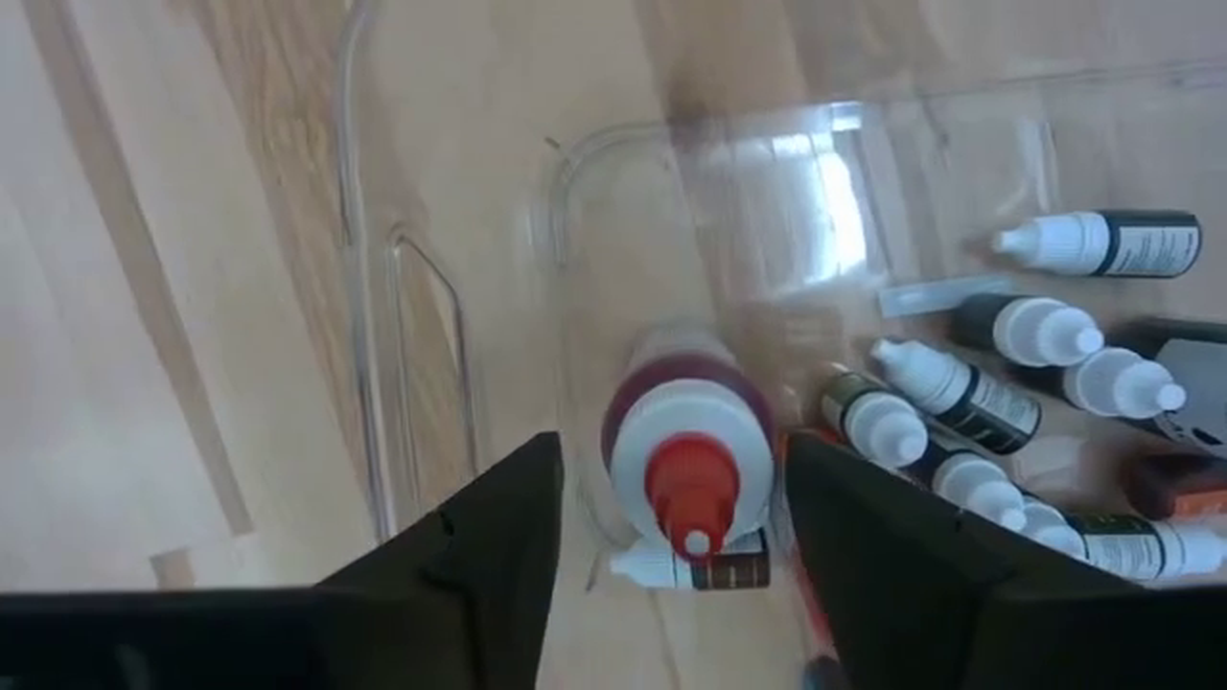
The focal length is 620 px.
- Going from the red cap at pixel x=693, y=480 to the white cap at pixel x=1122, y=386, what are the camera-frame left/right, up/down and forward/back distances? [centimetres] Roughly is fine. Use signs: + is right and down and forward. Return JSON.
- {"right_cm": 11, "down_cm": -1, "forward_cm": 6}
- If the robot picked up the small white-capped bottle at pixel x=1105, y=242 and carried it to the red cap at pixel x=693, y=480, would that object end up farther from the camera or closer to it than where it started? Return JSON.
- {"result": "closer"}
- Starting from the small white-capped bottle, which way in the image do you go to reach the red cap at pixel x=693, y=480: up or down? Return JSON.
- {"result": "down"}
